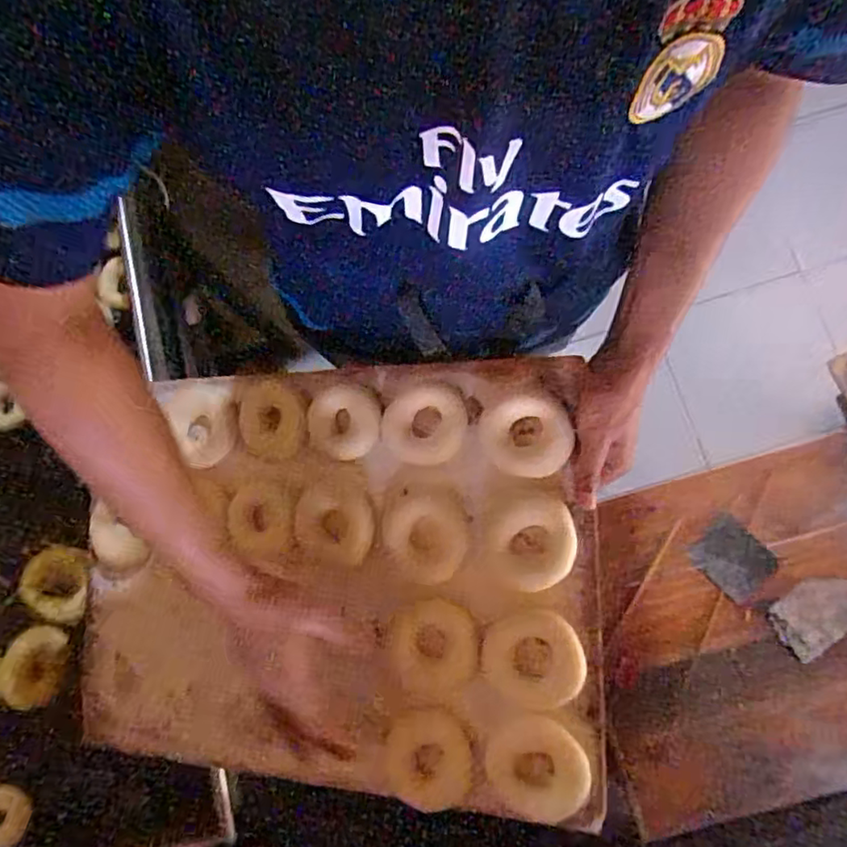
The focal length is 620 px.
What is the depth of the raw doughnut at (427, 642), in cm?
59.4
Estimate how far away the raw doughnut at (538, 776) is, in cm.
55.6
